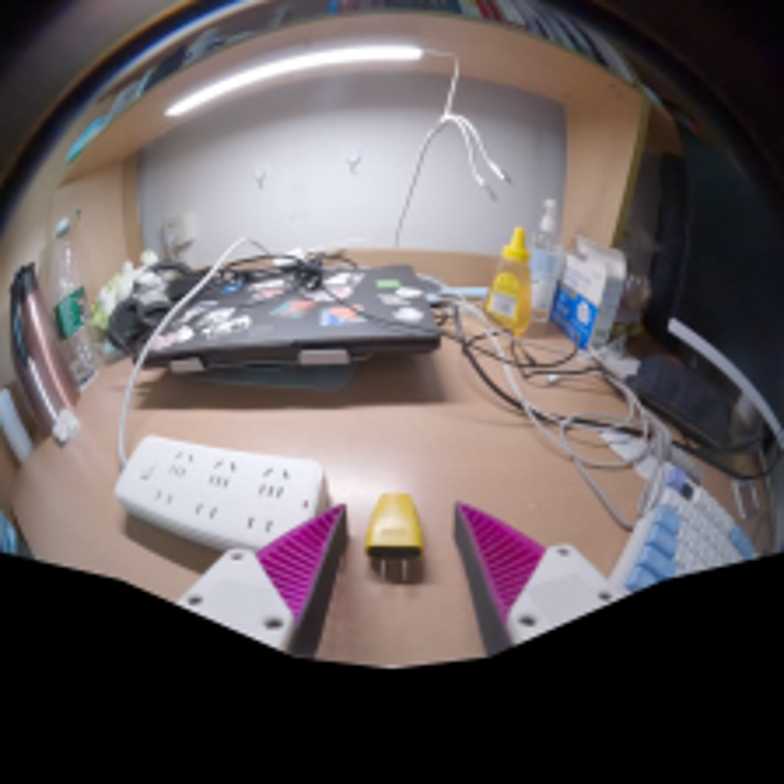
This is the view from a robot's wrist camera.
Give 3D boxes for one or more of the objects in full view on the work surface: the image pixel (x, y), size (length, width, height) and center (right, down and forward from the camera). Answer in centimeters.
yellow power plug: [393, 533], [4.6, 3.0, 2.9], [0.1, 8.7, 16.9] cm

